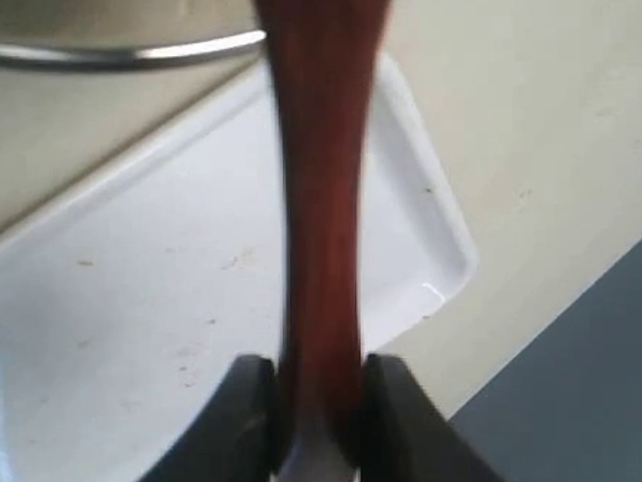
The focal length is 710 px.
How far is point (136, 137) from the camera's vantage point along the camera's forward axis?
0.178 m

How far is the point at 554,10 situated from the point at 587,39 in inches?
1.04

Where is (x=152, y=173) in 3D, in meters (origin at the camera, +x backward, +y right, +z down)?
(-0.190, -0.045, -0.018)

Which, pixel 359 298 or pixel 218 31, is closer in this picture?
pixel 218 31

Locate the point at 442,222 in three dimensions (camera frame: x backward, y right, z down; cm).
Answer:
(-27.1, 4.6, -0.7)

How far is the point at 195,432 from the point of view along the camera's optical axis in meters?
0.091

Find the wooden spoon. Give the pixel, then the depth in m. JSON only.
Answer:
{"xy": [323, 189], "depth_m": 0.089}

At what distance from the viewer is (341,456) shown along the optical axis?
0.114m

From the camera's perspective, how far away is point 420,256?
293 mm

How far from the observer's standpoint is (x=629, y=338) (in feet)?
1.440

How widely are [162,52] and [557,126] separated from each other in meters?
0.212

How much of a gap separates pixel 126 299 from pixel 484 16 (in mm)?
139

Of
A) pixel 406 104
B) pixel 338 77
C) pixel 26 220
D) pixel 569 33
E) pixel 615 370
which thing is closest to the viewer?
pixel 338 77

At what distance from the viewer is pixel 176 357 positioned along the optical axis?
0.268 m

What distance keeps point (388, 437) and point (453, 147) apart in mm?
172

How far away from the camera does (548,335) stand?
0.459 meters

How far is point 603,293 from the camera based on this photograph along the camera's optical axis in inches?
17.27

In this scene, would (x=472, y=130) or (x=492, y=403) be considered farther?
(x=492, y=403)
